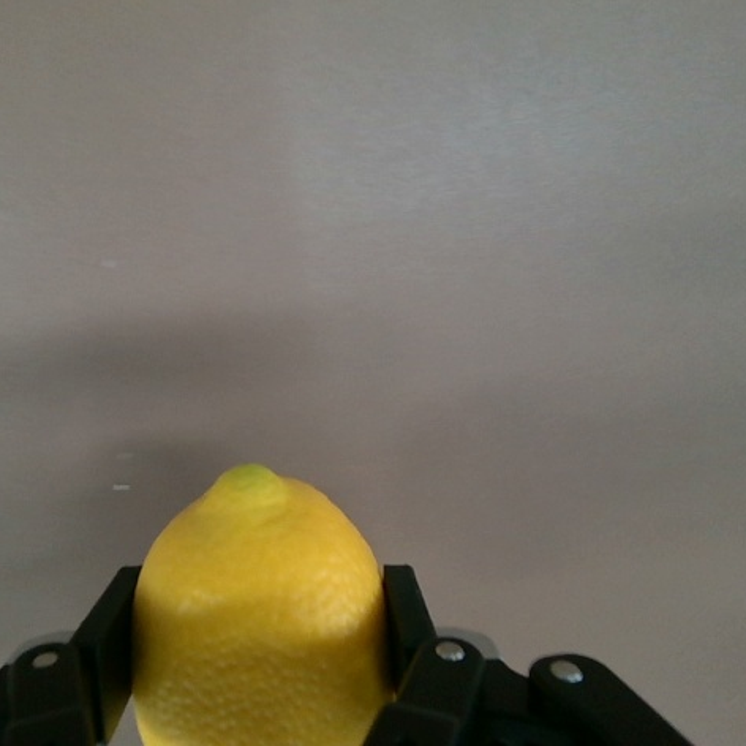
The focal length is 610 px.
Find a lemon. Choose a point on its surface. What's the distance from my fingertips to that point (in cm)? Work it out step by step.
Where the fingertips would meet: pixel (265, 591), depth ≈ 16.4 cm
Lemon: pixel (261, 610), depth ≈ 12.1 cm
Ahead = object depth - fingertip depth = 12.1 - 16.4 = -4.3 cm
Right of the fingertips ≈ 0.2 cm
Down from the fingertips ≈ -1.2 cm
Total distance = √(ahead² + right² + down²) = √((-4.3)² + 0.2² + (-1.2)²) = 4.5 cm
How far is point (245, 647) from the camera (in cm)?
11.8
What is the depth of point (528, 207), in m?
0.253
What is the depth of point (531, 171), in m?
0.250
